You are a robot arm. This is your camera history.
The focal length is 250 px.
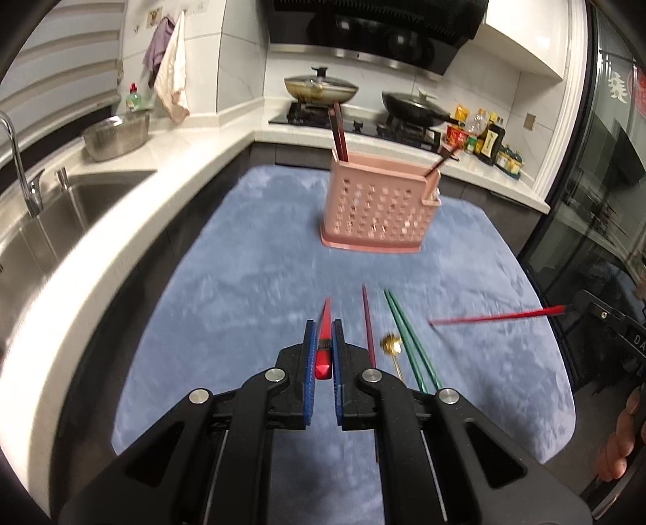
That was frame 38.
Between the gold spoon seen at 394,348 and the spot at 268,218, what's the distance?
31.3 cm.

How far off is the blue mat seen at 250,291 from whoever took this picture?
32.6 cm.

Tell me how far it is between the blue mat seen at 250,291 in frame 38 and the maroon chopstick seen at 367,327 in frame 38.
16.3 cm.

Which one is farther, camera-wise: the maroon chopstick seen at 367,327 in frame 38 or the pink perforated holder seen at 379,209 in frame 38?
The pink perforated holder.

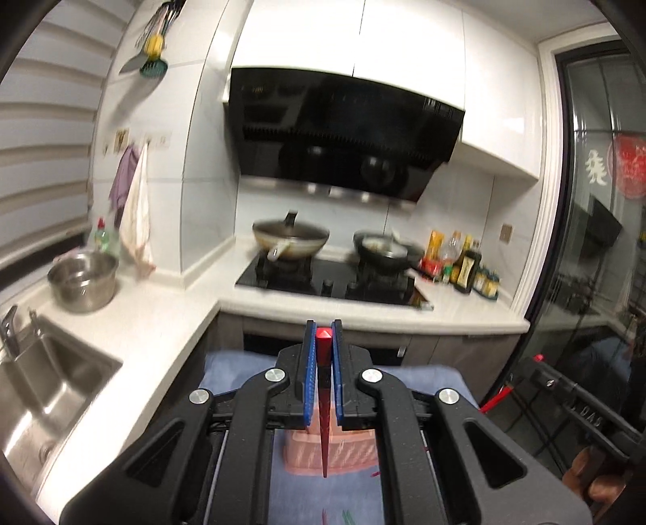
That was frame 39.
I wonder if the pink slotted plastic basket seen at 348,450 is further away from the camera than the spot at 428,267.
No.

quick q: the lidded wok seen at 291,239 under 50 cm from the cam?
No.

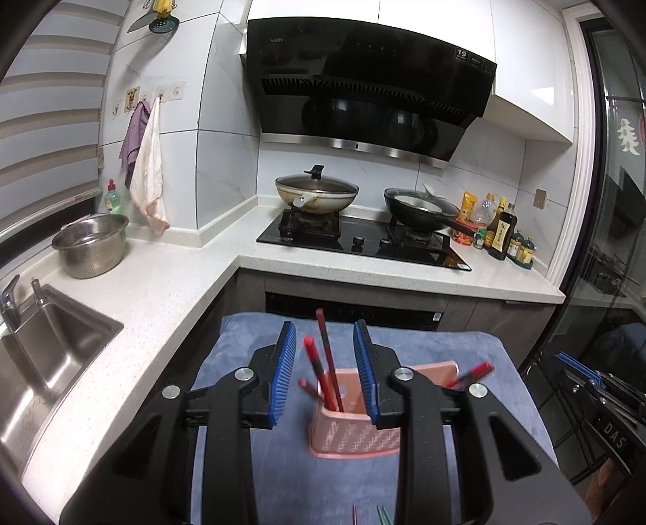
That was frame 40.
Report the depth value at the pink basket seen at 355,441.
25.0 cm.

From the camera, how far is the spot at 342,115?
90.4 cm.

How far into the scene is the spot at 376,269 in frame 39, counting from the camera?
103.6 cm.

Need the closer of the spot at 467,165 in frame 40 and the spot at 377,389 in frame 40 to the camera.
The spot at 377,389 in frame 40.

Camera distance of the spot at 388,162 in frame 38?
37.1 cm.

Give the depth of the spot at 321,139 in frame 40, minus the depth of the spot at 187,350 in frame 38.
77.4 cm.

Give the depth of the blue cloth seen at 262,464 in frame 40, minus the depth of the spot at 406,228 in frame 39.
-104.1 cm.

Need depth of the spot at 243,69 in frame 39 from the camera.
65.5 cm.

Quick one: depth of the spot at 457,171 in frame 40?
108.3 cm.

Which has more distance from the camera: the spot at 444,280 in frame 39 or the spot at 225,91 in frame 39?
The spot at 444,280 in frame 39.

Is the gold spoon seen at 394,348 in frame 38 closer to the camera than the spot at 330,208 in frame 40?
Yes.

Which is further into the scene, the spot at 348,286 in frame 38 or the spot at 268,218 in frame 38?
The spot at 268,218 in frame 38.

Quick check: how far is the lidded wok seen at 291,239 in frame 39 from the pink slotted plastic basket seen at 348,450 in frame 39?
73.8 cm.

